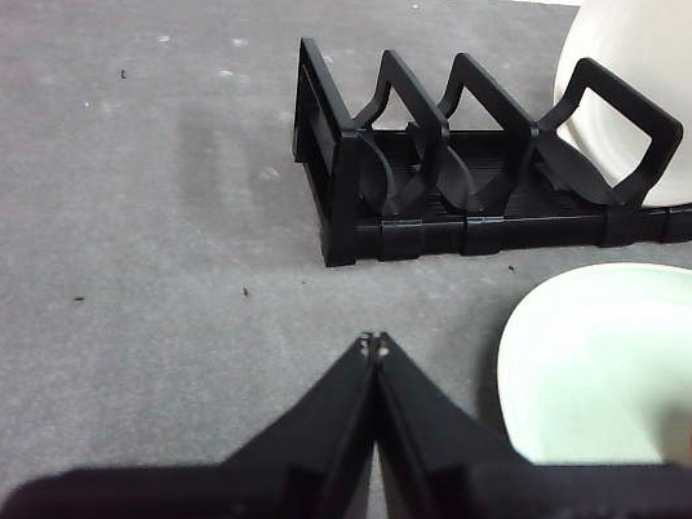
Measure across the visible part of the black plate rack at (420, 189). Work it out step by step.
Actual span ≈ 22.9 cm
Opposite edges: (295, 154), (681, 127)
Span in the image = √((681 − 295)² + (154 − 127)²) = 387 px
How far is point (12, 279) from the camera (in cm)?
26.9
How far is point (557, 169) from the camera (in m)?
0.394
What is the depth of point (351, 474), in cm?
9.5
